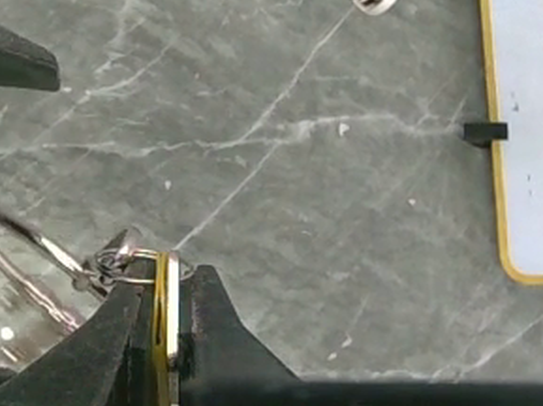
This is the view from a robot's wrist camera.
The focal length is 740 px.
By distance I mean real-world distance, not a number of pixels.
Q: Give me the direct distance from point (307, 264) to point (519, 53).
A: 23.3 centimeters
Q: how far away is point (318, 327) from the camera in this shot
A: 50.0 centimeters
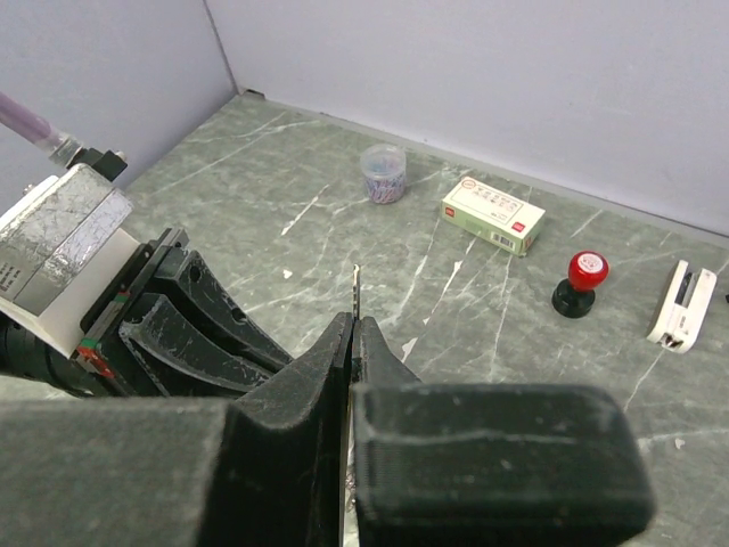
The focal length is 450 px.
Q: Give me the direct distance from point (242, 176) to point (64, 242).
A: 54.3 centimeters
Q: how far away is point (242, 176) from the camera in this shot
A: 66.7 centimeters
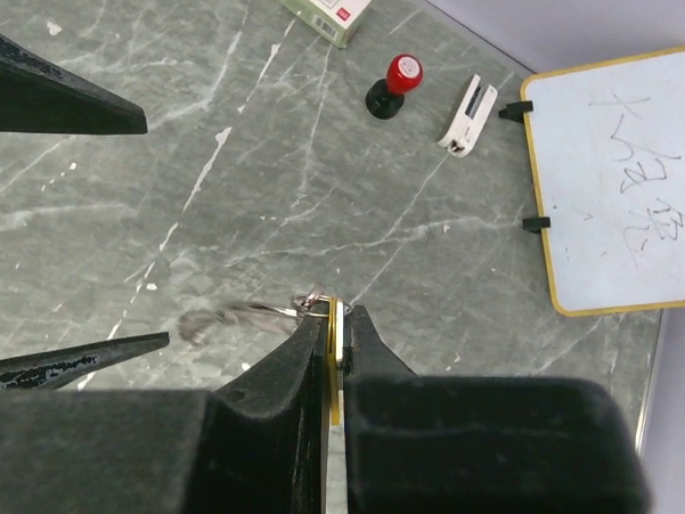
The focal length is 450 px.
Q: Give me the direct distance from point (156, 375) to point (543, 500).
A: 41.9 centimeters
Q: how far away is point (543, 500) from the camera in this shot
A: 2.9 centimeters
